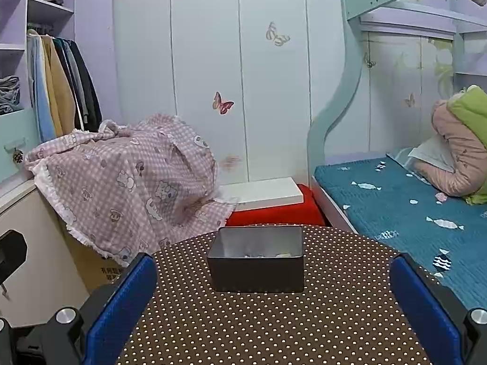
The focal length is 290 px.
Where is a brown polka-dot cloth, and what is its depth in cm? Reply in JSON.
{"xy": [273, 357], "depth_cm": 30.0}
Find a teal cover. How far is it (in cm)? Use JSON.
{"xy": [484, 244], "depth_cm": 84.7}
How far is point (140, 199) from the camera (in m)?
0.94
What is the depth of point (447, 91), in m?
1.77
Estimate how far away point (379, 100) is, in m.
1.74
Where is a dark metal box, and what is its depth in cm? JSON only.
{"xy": [257, 257], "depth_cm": 40.1}
